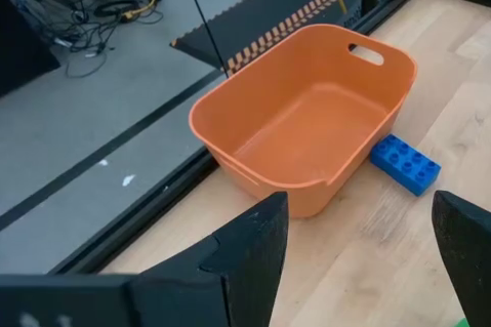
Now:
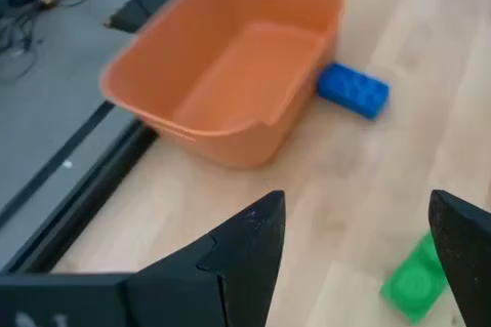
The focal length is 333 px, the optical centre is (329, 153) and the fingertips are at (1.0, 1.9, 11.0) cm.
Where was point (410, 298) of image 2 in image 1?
out of view
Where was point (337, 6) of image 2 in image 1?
[406, 87]
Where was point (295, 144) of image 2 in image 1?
[342, 204]
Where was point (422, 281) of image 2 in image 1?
out of view
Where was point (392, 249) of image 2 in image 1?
out of view
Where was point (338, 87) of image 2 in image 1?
[391, 158]
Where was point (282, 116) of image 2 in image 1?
[338, 177]
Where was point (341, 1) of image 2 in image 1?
[410, 83]
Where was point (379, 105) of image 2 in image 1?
[428, 183]
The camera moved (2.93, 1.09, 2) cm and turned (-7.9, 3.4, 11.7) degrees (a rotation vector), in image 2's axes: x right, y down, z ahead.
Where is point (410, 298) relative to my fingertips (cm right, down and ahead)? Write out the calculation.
Match in image 1: out of view, so can't triangulate
Depth ≈ 20.8 cm
Right of the camera = (x − centre x) × depth / focal length = (410 − 329) × 20.8 / 333 = 5.1 cm
Down from the camera = (y − centre y) × depth / focal length = (298 − 153) × 20.8 / 333 = 9.1 cm
From the fingertips = (right, down, depth) − fingertips = (5.1, 9.1, 20.8) − (1.0, 1.9, 11.0) = (4.1, 7.2, 9.8) cm
Is that point where the fingertips would close? no
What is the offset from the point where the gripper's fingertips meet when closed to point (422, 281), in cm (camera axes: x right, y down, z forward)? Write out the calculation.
Match in image 1: out of view, so can't triangulate
Depth ≈ 20.9 cm
Right of the camera = (x − centre x) × depth / focal length = (422 − 329) × 20.9 / 333 = 5.8 cm
Down from the camera = (y − centre y) × depth / focal length = (281 − 153) × 20.9 / 333 = 8.0 cm
From the fingertips = (right, down, depth) − fingertips = (5.8, 8.0, 20.9) − (1.0, 1.9, 11.0) = (4.8, 6.1, 9.9) cm
Is that point where the fingertips would close? no
